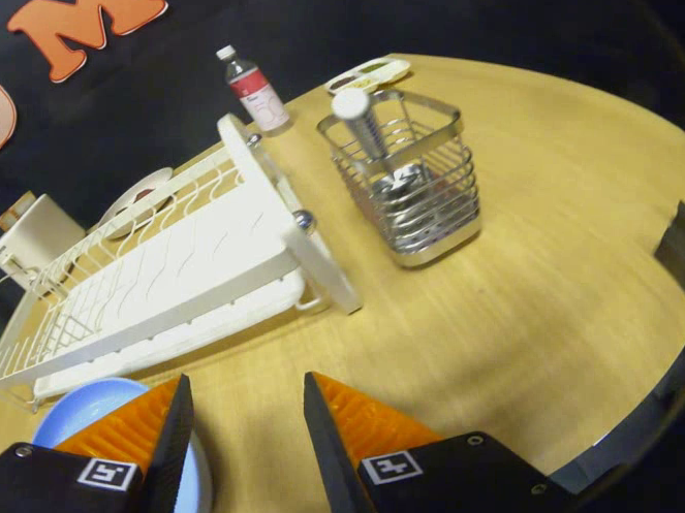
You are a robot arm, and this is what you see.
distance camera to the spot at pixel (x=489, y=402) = 16.3 cm
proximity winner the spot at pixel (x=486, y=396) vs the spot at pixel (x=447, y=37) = The spot at pixel (x=486, y=396)
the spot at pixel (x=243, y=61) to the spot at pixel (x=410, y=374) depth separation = 25.0 cm
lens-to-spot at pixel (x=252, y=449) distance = 18.3 cm
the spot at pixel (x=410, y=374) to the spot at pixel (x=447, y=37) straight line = 91.7 cm
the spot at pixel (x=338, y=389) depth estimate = 13.6 cm
